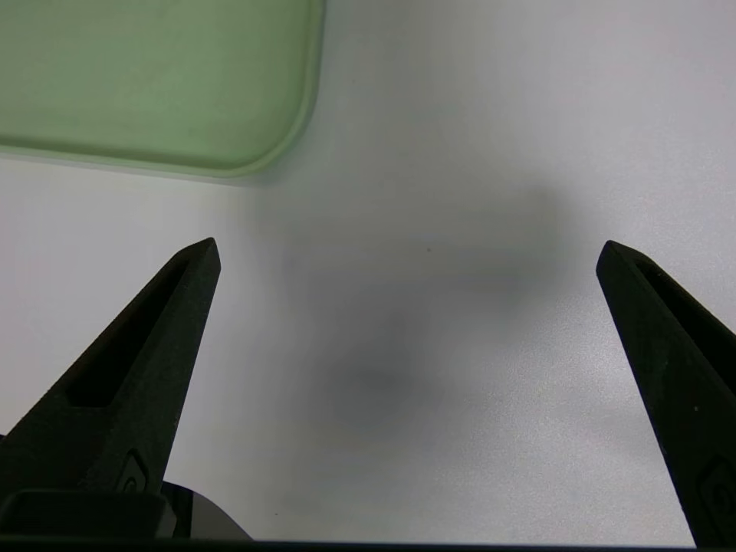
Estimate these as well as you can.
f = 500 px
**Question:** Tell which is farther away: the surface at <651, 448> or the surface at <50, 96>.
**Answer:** The surface at <50, 96> lies farther out.

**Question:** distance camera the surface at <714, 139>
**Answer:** 0.160 metres, roughly.

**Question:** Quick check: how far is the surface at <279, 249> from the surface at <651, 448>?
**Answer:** 0.157 metres or so.

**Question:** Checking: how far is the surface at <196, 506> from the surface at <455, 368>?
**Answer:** About 0.139 metres.

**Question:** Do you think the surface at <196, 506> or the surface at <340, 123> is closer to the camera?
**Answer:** The surface at <340, 123>, I think.

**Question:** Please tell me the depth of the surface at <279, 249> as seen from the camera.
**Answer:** 0.200 metres from the camera.

